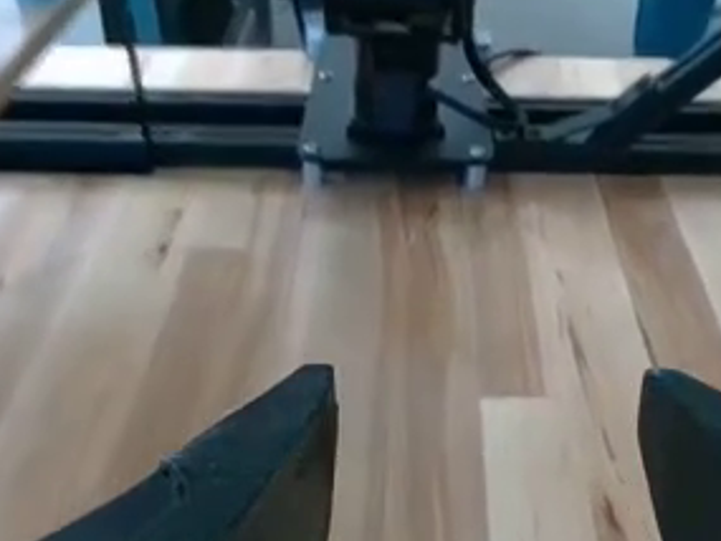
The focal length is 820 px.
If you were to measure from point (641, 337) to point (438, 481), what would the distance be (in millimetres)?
139

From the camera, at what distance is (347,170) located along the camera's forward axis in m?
0.529

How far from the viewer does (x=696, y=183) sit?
0.520m

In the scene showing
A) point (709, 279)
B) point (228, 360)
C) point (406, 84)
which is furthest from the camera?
point (406, 84)

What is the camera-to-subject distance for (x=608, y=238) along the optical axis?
0.476 meters

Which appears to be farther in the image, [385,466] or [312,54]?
[312,54]

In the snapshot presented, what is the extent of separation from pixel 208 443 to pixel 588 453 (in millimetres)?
305

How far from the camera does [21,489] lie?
35.5 cm

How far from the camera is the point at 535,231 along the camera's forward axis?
48.5cm

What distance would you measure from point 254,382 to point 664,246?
9.83 inches

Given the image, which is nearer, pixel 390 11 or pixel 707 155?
pixel 390 11

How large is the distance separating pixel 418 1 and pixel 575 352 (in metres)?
0.221

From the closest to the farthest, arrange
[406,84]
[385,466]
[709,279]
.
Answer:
[385,466], [709,279], [406,84]

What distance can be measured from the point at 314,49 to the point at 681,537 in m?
0.604

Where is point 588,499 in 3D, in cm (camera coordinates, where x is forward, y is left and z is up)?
(33.8, -9.6, -9.6)

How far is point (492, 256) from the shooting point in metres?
0.466

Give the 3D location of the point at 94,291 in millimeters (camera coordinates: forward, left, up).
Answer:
(453, 141, -11)

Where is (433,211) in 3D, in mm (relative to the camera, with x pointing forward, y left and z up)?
(504, -46, 37)

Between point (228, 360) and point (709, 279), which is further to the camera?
point (709, 279)

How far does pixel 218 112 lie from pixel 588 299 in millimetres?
289

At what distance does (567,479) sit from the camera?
345 millimetres

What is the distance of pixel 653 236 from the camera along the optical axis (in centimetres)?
47.7

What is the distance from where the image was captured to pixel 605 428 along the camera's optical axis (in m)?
0.367
